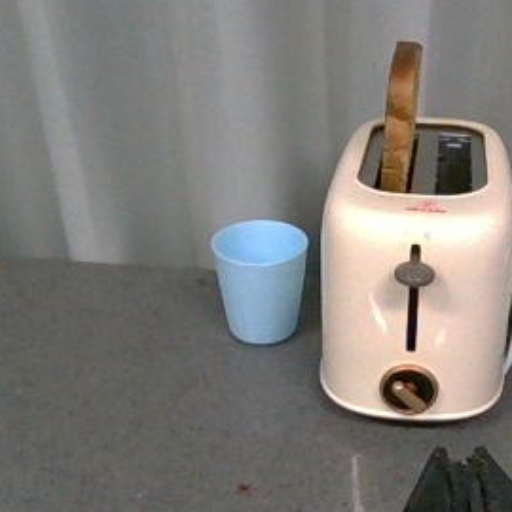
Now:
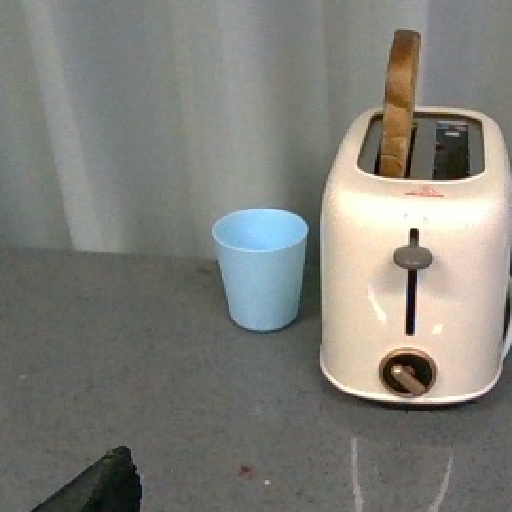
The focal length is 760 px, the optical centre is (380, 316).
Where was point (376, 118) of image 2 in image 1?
[377, 130]
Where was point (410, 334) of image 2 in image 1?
[411, 351]
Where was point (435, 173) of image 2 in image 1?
[436, 186]
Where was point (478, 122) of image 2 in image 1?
[480, 134]
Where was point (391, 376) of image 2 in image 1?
[392, 393]
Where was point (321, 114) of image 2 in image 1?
[321, 125]
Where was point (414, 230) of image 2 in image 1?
[415, 246]
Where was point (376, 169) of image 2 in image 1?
[377, 182]
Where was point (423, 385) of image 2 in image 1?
[424, 402]
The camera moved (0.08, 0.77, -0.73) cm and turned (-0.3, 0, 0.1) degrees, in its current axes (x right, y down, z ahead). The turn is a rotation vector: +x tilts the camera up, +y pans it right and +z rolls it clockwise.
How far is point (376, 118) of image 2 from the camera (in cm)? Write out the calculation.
In image 1: (377, 130)
Lens distortion: small
Corrected for the turn = (377, 130) rotated by (0.3, 0, -0.1) degrees = (377, 126)
Shift in y = 126 - 118 = 8 px, too small to triangulate
Depth ≈ 61.2 cm
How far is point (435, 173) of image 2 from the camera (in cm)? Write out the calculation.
In image 1: (436, 186)
Lens distortion: small
Corrected for the turn = (436, 186) rotated by (0.3, 0, -0.1) degrees = (436, 182)
Shift in y = 182 - 173 = 9 px, too small to triangulate
Depth ≈ 54.9 cm
